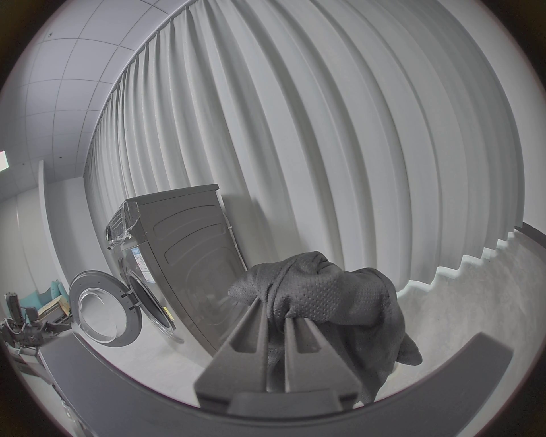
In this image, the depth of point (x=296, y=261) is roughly 3 inches.
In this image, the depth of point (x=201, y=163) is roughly 33 inches.
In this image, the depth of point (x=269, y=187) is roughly 29 inches.
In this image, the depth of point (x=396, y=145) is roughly 20 inches.
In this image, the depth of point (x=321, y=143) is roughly 25 inches.
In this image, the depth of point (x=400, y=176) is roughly 21 inches.
